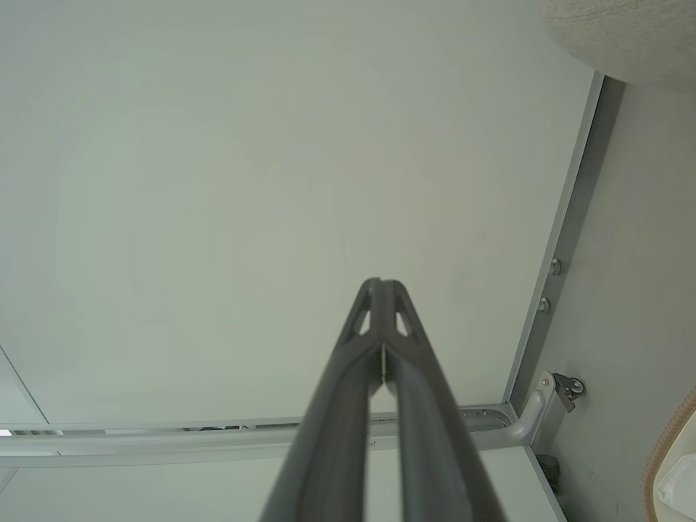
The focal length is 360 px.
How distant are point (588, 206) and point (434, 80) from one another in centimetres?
40.7

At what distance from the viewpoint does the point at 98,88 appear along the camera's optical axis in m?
0.539

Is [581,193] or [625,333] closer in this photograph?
[625,333]

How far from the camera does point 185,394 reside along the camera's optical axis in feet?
2.757

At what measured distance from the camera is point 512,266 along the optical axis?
2.338ft

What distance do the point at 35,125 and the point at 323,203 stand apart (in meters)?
0.460

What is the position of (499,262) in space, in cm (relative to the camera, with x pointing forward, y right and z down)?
(70.7, 30.9, 0.4)

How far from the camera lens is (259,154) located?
597 mm

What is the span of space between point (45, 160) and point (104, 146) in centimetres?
10.2

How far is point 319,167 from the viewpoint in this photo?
2.005ft

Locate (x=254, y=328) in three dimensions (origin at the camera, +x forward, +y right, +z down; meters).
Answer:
(0.758, -0.194, 0.141)

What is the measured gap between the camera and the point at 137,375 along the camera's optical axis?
0.805 meters

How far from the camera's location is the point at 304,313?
75.0cm

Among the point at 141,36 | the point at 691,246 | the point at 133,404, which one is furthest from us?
the point at 133,404

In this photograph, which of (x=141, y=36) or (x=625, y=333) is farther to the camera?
(x=625, y=333)

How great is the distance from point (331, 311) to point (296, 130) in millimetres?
363

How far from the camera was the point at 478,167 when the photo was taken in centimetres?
61.5

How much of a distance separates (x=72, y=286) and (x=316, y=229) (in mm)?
475

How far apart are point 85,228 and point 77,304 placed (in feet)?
0.558

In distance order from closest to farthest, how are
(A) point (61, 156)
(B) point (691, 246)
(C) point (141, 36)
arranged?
(B) point (691, 246)
(C) point (141, 36)
(A) point (61, 156)

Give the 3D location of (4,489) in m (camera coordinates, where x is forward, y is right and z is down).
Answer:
(0.730, -0.709, 0.472)

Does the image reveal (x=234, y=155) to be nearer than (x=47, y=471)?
Yes

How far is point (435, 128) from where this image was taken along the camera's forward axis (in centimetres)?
58.3
